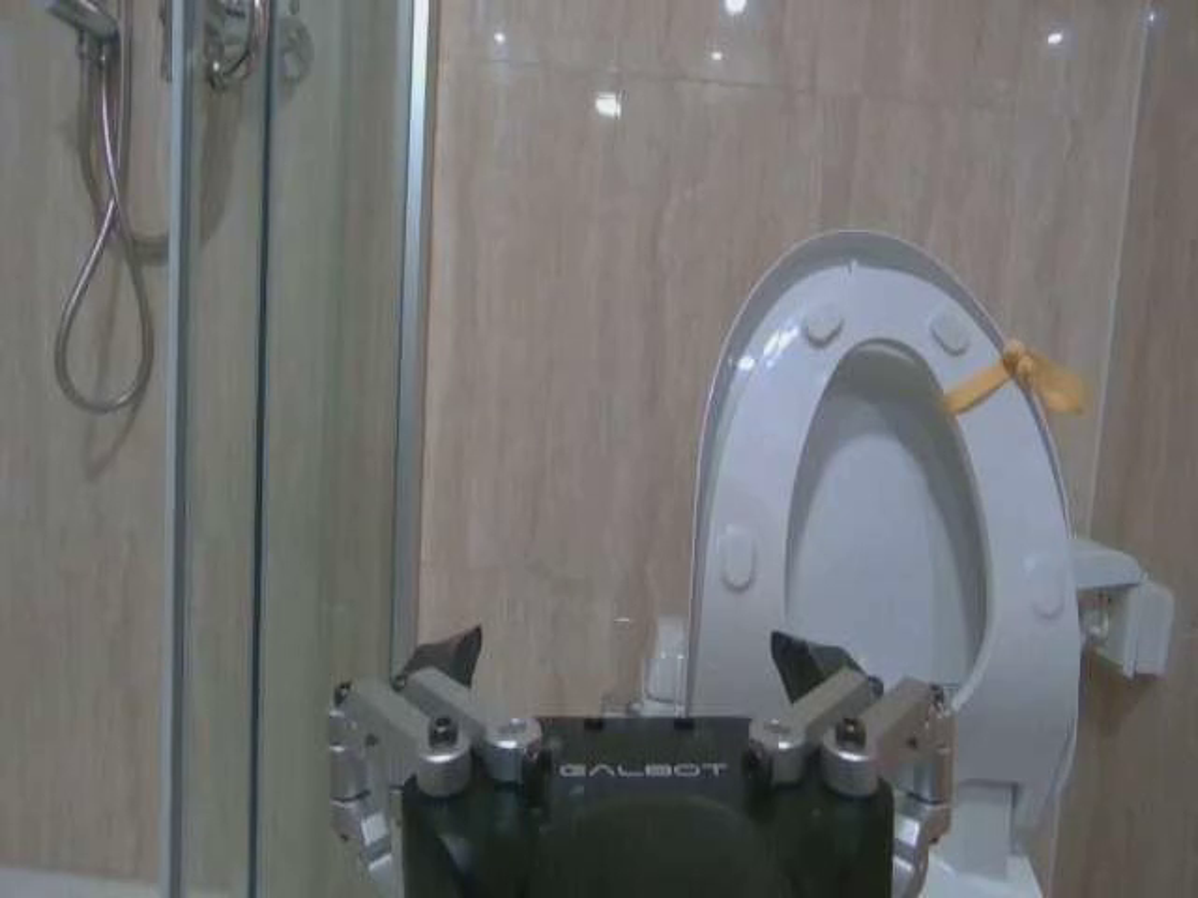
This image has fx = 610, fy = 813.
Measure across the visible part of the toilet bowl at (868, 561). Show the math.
Real span: about 37.0 cm
Opposite edges: (695, 553), (1071, 572)
Span in pixels = sqrt((1071 - 695)^2 + (572 - 553)^2) = 376 px
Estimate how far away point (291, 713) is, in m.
0.66
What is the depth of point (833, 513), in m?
0.69
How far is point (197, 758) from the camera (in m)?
0.50
